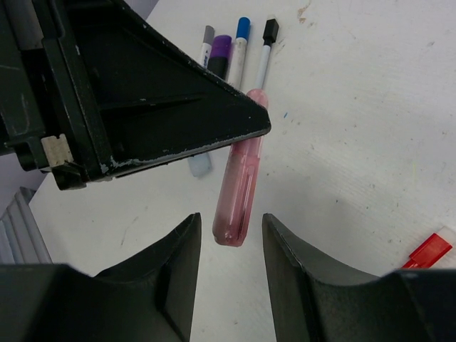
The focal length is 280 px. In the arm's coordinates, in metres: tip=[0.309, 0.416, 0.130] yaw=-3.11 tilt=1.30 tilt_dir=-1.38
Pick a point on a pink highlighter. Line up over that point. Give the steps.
Pink highlighter: pixel (241, 178)
Spot straight below the gripper: (231, 209)
Offset right in the picture: about 0.010 m
Offset up in the picture: about 0.014 m
Picture right, in the arm's axes = (cos(yaw), sin(yaw)) = (cos(-3.11), sin(-3.11)) = (-1.000, -0.032)
Picture up, in the arm's axes = (-sin(yaw), cos(yaw)) = (0.032, -1.000)
Move = offset right * picture right + offset up * picture up = 0.010 * (-1.000, -0.032) + 0.014 * (0.032, -1.000) = (-0.010, -0.014) m
Target = tip + move = (0.309, 0.416) + (-0.010, -0.014) = (0.299, 0.402) m
Length of the move = sqrt((-0.010)^2 + (-0.014)^2) = 0.017 m
Lined up before the move (within 0.02 m)? 0.017 < 0.02, so yes
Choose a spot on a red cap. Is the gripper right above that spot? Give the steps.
Red cap: pixel (427, 251)
Spot straight below the gripper: (231, 209)
Offset right in the picture: about 0.088 m
Offset up in the picture: about -0.018 m
Picture right, in the arm's axes = (cos(yaw), sin(yaw)) = (cos(-3.11), sin(-3.11)) = (-1.000, -0.032)
Picture up, in the arm's axes = (-sin(yaw), cos(yaw)) = (0.032, -1.000)
Move = offset right * picture right + offset up * picture up = 0.088 * (-1.000, -0.032) + (-0.018) * (0.032, -1.000) = (-0.089, 0.015) m
Target = tip + move = (0.309, 0.416) + (-0.089, 0.015) = (0.220, 0.431) m
Length of the move = sqrt((-0.089)^2 + 0.015^2) = 0.090 m
Lined up (within 0.02 m)? 0.090 >= 0.02, so no
